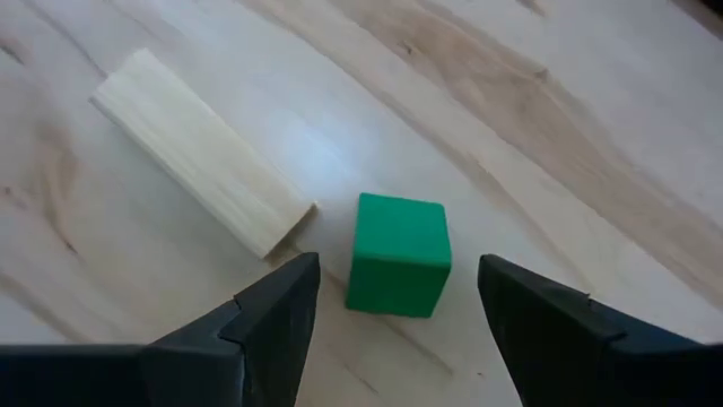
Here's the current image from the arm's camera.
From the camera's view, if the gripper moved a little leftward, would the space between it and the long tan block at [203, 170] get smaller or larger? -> smaller
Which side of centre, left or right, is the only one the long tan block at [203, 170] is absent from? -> right
